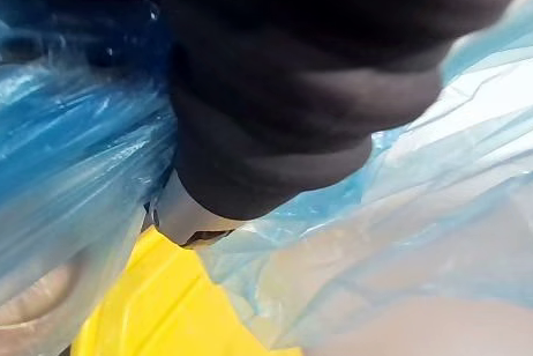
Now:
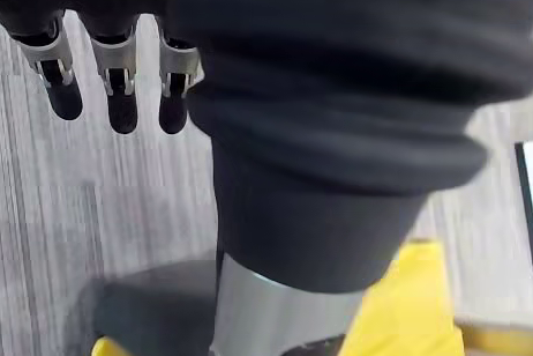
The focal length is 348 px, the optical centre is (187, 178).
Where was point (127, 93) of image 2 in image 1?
moved
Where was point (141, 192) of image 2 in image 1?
out of view
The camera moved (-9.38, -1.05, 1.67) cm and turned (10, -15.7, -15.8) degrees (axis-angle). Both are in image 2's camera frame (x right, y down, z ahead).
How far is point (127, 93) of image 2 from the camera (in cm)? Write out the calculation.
Same point in image 1: it moved, so can't triangulate
Estimated depth ≈ 17.7 cm
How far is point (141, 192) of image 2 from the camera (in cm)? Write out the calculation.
Same point in image 1: out of view, so can't triangulate
Estimated depth ≈ 64.4 cm
